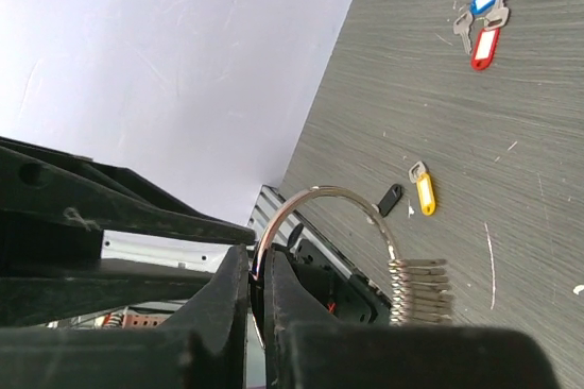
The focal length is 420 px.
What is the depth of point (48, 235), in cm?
15.1
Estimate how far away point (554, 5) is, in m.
0.37
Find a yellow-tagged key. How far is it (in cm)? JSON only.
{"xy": [419, 176], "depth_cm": 46.7}
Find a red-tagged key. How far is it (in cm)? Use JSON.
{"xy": [485, 47], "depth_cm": 42.7}
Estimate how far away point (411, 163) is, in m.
0.49
